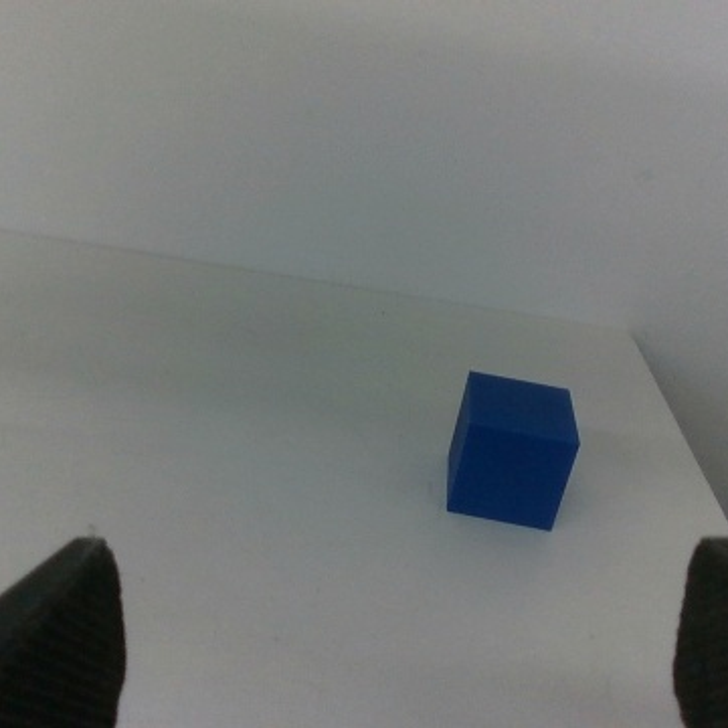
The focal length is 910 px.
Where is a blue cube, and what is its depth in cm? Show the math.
Position in the image: (512, 451)
Edge pixels: (500, 521), (527, 382)
Apparent size = √((527 - 500)² + (521 - 382)²) = 142 px
Physical size ≈ 6.6 cm
Distance from the camera = focal length · physical size / apparent size = 910 · 6.6 / 142 = 42.3 cm
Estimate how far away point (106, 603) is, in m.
0.110
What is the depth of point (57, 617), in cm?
9.5
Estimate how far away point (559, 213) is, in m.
0.621
